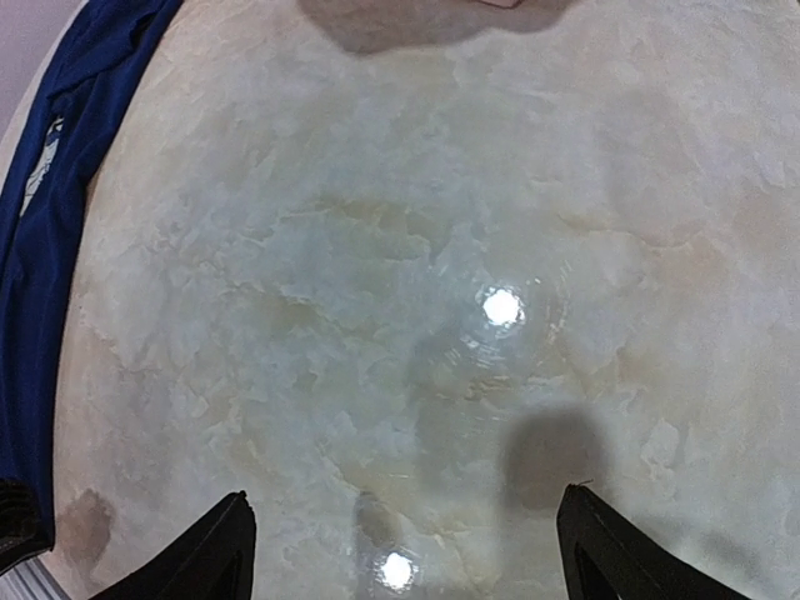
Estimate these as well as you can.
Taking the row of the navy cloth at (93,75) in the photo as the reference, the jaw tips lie below it.
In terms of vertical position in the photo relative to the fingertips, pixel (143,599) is further down.
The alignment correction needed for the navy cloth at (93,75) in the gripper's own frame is 282 mm to the left and 154 mm up.
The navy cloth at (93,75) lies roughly 425 mm from the fingertips.
